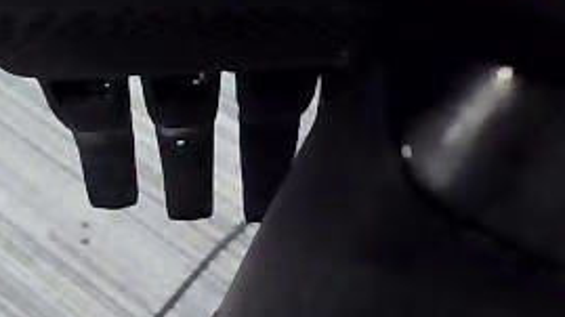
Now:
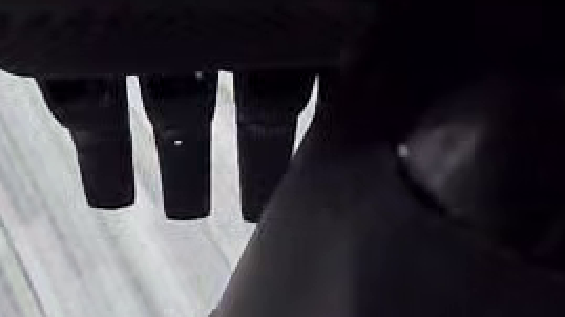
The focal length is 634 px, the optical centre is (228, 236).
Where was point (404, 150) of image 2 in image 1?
on the gripper
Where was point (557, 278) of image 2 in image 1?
on the gripper
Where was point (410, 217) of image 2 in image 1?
on the gripper
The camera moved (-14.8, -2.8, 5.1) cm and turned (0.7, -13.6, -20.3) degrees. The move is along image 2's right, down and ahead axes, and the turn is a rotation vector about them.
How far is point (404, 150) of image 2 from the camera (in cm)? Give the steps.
Match in image 1: it moves with the camera, so can't triangulate
Depth by eye ≈ 5.3 cm
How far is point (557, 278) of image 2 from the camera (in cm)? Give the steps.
Match in image 1: it moves with the camera, so can't triangulate
Depth by eye ≈ 4.8 cm
